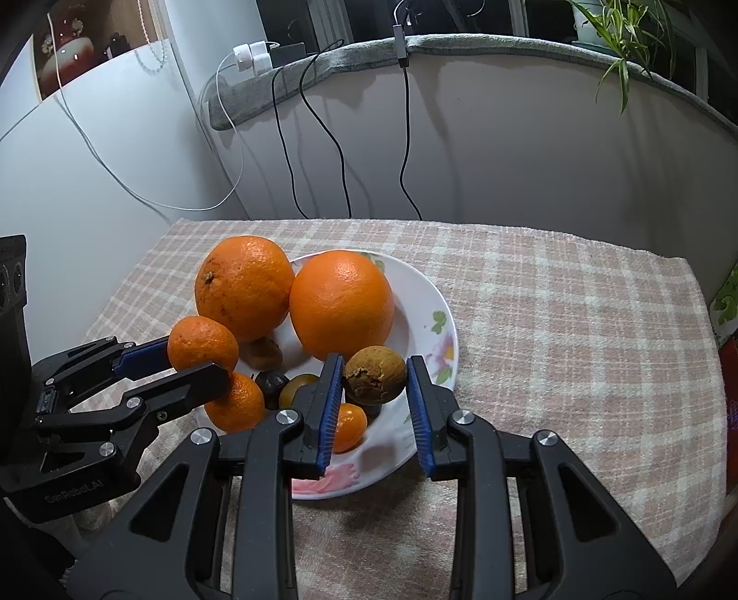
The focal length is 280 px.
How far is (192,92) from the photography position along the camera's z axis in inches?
15.59

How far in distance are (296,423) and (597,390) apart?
18.2 centimetres

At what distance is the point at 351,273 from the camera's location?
15.4cm

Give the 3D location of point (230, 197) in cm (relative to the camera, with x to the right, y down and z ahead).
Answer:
(-34.0, -22.5, 59.3)

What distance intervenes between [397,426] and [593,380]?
0.444 feet

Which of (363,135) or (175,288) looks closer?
(175,288)

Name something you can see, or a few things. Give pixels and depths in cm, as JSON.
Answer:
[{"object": "brown wrinkled round fruit", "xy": [375, 375], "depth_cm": 10.7}, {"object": "white flowered plate", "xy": [429, 296], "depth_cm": 17.8}]

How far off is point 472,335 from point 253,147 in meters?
0.534

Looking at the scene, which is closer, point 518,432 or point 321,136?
point 518,432

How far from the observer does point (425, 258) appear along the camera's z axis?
24.8cm

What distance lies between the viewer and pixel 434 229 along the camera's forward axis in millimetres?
272

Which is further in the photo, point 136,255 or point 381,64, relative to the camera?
point 136,255

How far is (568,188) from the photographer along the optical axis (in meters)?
0.338

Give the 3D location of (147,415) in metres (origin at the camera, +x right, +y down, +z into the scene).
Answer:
(-0.090, 0.049, 0.078)

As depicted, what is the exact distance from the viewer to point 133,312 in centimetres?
29.1

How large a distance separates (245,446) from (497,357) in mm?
158

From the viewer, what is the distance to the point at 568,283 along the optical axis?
0.195 meters

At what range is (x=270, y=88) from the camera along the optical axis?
368mm
